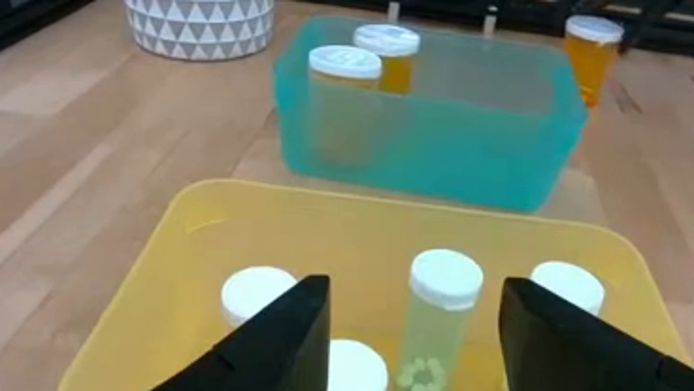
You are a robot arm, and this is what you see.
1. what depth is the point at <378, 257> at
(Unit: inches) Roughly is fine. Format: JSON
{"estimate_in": 11}
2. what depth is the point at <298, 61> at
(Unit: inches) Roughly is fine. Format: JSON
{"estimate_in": 15}
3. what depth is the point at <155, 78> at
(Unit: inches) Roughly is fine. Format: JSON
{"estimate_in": 20}
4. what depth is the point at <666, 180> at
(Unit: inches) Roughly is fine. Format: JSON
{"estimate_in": 17}
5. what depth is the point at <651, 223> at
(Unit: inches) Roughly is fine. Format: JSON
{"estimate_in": 15}
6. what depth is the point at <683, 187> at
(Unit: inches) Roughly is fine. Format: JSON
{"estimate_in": 17}
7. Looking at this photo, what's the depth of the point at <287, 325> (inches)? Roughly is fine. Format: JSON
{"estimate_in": 3}
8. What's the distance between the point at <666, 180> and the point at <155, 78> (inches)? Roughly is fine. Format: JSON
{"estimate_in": 16}
